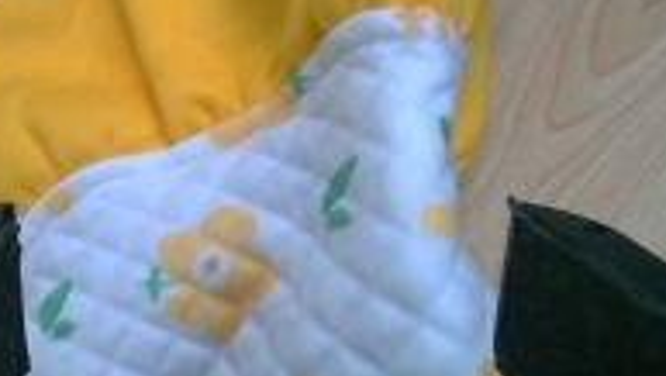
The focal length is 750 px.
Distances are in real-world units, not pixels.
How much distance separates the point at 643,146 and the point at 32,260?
0.614 ft

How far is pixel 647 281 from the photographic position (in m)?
0.086

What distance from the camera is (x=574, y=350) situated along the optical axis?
3.64 inches

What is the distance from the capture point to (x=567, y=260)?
93mm

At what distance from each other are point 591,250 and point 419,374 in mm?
65

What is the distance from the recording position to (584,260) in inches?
3.57

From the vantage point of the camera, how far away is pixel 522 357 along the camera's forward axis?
0.103 metres

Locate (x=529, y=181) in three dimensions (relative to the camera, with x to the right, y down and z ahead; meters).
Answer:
(0.057, -0.002, 0.239)

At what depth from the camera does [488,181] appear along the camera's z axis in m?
0.237

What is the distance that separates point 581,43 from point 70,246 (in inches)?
7.20

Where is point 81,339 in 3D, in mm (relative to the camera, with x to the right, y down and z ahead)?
(-60, 36, 171)

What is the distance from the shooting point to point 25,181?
181 mm

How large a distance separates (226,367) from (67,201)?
0.057 m

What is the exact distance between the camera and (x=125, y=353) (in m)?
0.171

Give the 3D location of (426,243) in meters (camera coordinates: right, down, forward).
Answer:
(0.017, 0.011, 0.152)

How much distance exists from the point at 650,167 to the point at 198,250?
0.149 metres

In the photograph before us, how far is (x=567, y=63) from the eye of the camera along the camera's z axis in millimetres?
264
